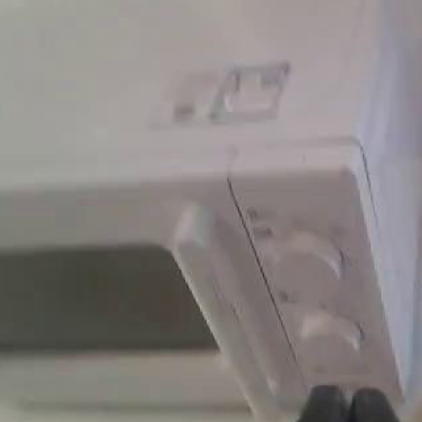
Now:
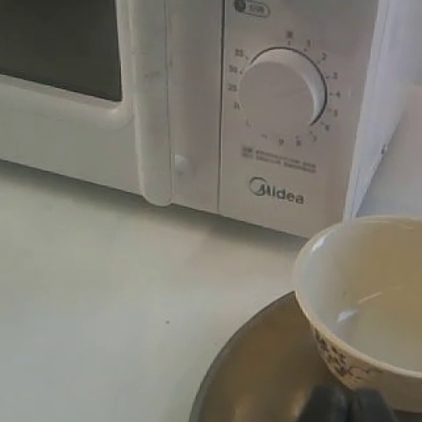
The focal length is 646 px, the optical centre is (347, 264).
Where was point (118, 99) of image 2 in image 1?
[218, 350]
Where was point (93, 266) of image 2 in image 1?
out of view
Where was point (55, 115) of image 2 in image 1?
[175, 371]
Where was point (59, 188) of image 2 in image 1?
[190, 404]
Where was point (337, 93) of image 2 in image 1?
[370, 330]
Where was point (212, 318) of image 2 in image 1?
out of view
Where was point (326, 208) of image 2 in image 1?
[387, 387]
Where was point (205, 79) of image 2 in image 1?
[274, 341]
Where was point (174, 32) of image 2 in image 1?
[245, 330]
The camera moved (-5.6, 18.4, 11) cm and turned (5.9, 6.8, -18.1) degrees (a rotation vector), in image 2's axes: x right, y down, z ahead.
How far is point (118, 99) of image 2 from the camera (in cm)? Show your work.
Match in image 1: (218, 350)
Lens distortion: small
Without the rotation = (218, 350) rotated by (-5.9, -6.8, 18.1) degrees = (102, 363)
Parallax in y = 363 − 99 = 264 px
Pixels from centre = 363 − 264 = 99 px
Depth = (focal length × move down − pixels from centre × move ahead) ÷ parallax = (646 × 18.4 − 99 × 11) ÷ 264 = (11886.4 − 1089) ÷ 264 = 10797.4 ÷ 264 = 40.9 cm
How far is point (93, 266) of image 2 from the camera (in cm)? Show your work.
Match in image 1: out of view, so can't triangulate
Estimated depth ≈ 40.1 cm
